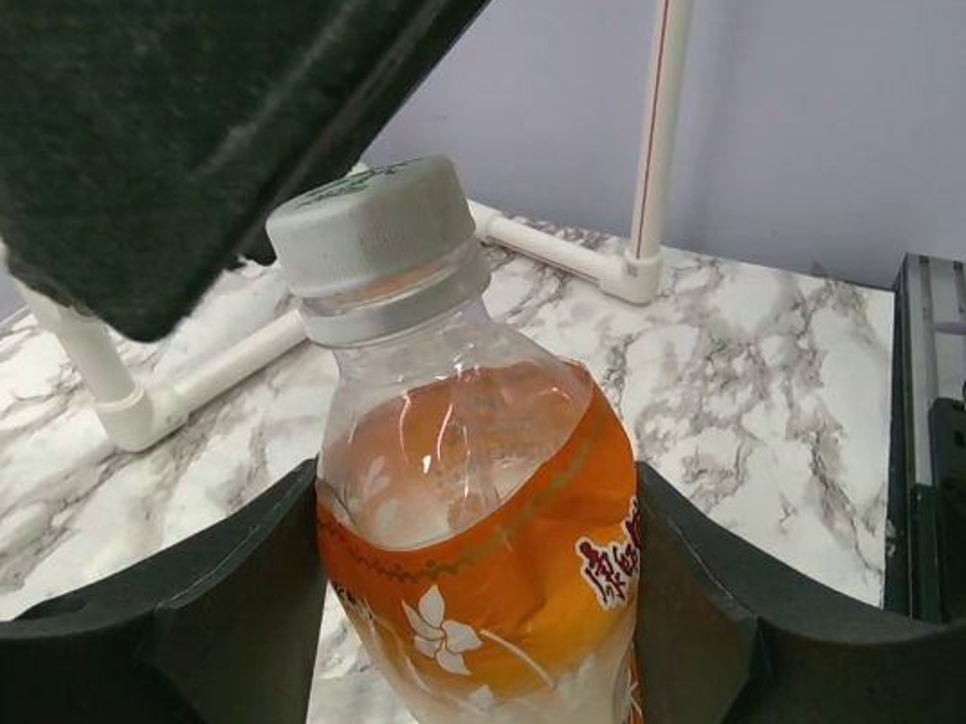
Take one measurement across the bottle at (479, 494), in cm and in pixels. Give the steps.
True size ≈ 5.6 cm
Edges: (317, 521), (633, 469)
Size in pixels = sqrt((633 - 317)^2 + (521 - 469)^2) = 320 px
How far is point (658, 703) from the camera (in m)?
0.110
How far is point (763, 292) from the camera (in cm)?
64.3
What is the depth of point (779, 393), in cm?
54.3
